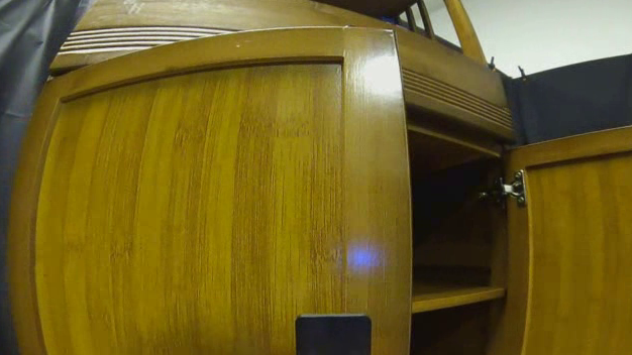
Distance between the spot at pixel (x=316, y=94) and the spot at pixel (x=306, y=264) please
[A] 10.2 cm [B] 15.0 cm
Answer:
A
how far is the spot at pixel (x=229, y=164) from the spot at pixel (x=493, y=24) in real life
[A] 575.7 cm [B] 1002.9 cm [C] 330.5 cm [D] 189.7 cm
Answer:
D
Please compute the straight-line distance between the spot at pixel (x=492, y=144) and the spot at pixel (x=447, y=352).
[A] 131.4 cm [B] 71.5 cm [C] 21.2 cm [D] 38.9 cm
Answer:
D
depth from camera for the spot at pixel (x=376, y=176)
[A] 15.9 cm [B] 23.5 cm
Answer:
A
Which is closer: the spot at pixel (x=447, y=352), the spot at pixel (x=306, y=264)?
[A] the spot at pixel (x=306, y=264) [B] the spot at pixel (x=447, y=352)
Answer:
A
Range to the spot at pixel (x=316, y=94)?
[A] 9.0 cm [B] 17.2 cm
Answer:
B
